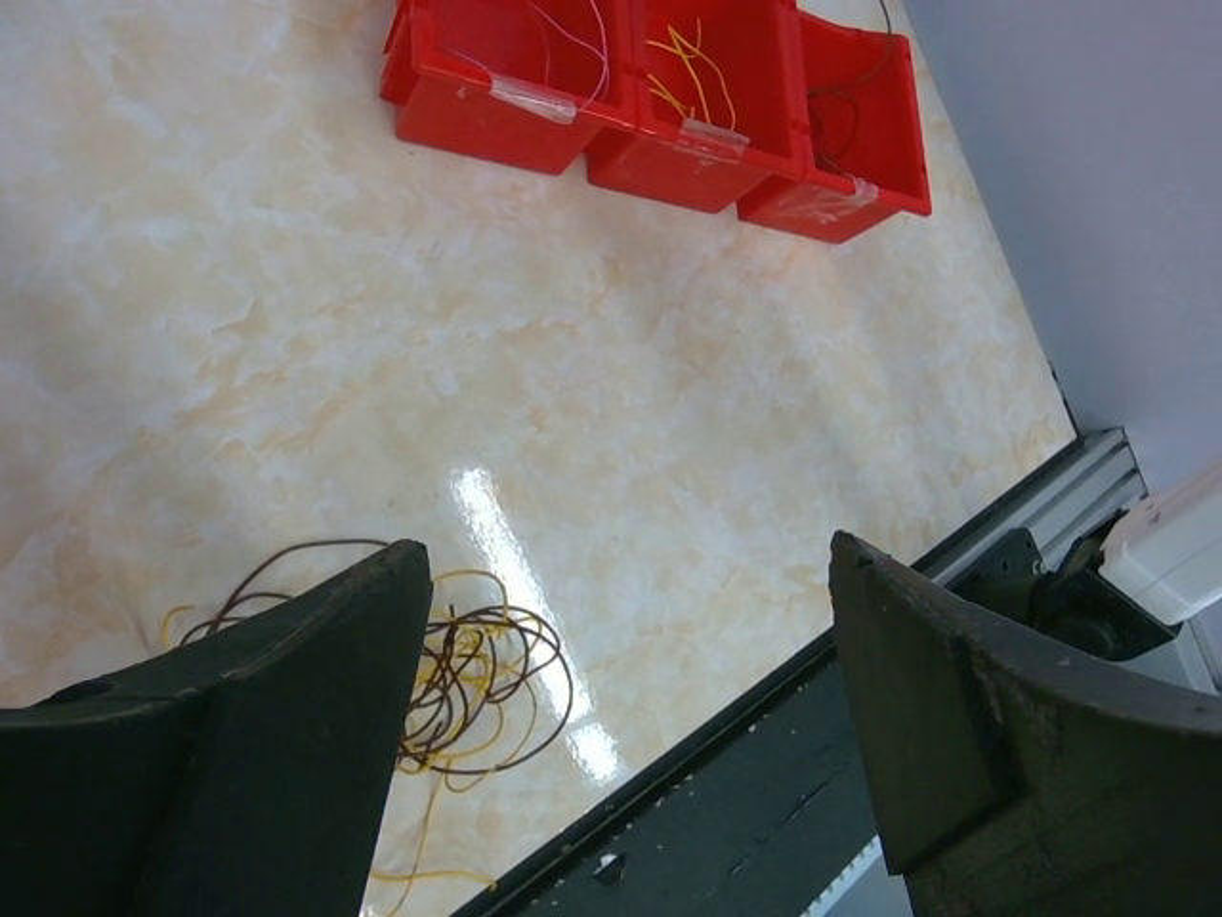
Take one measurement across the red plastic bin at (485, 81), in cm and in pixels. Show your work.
Actual size ~ 13.3 cm
Opposite edges: (382, 86), (627, 86)
Size in the image = 627 - 382 = 245 px
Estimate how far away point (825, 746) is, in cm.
48.9
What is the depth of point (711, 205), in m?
0.508
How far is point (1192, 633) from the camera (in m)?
0.735
